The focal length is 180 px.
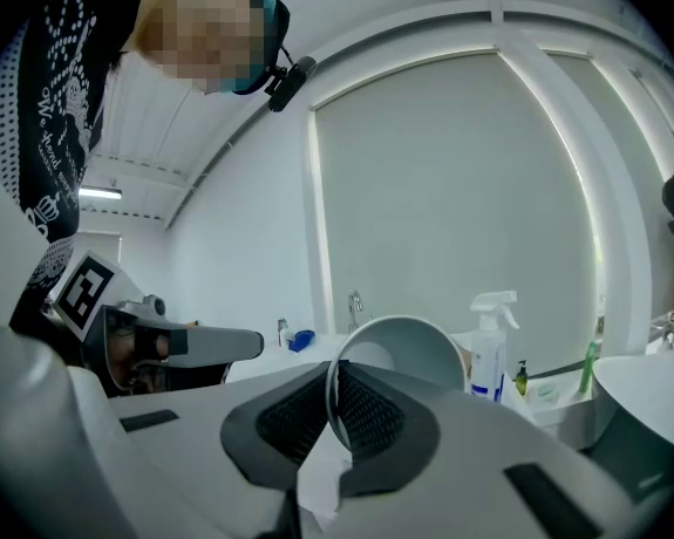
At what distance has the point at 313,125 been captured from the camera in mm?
1253

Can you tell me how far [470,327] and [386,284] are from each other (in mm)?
485

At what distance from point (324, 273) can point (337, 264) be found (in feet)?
0.325

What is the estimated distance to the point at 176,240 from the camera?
2632 mm

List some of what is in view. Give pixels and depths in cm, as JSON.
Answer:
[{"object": "cup", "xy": [414, 349], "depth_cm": 11.4}]

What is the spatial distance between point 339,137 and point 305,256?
0.948 m

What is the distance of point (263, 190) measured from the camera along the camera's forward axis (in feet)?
4.124

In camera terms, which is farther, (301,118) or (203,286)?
(203,286)

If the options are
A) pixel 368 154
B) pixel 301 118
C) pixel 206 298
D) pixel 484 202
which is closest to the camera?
pixel 484 202

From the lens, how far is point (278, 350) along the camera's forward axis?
853mm

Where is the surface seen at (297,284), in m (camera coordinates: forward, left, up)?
(1.001, 0.231, -0.085)

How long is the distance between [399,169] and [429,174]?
179 millimetres

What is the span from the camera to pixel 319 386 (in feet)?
0.283

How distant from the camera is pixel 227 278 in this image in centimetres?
142.5

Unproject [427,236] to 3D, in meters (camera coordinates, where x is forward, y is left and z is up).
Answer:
(0.840, -0.464, 0.174)

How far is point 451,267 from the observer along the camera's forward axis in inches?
30.50

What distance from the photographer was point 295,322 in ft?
3.243

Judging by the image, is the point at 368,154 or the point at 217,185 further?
the point at 217,185
